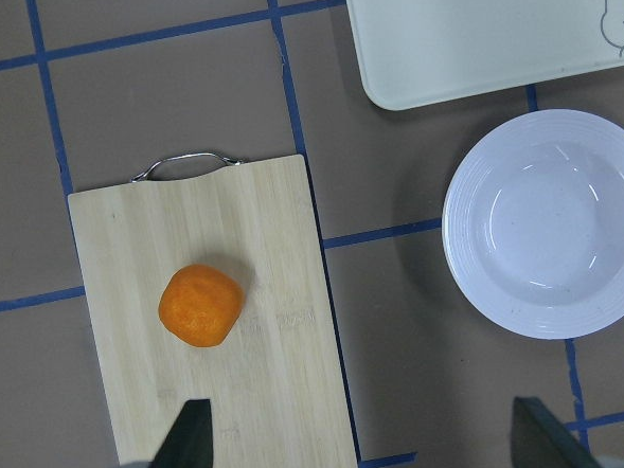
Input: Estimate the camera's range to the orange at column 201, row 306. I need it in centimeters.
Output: Maybe 43.5 centimeters.
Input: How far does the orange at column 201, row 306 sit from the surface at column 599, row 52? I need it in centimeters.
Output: Roughly 46.4 centimeters in a straight line.
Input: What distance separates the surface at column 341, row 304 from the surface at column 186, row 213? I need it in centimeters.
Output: approx 18.3 centimeters
